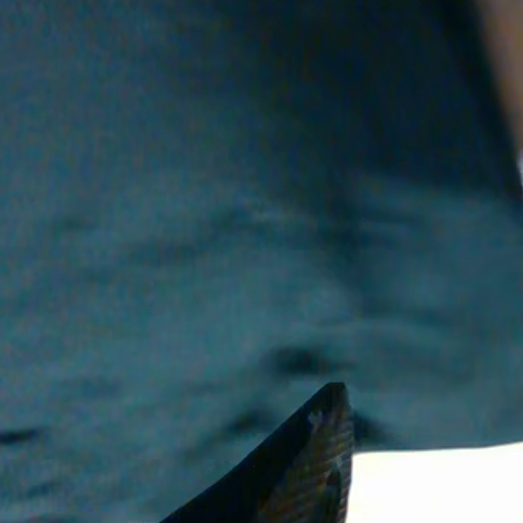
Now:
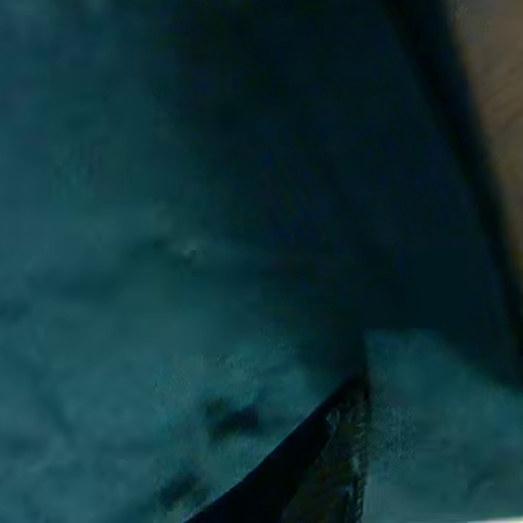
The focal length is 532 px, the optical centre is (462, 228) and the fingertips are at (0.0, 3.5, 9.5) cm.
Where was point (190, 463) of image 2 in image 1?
[253, 402]
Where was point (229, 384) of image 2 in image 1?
[290, 334]
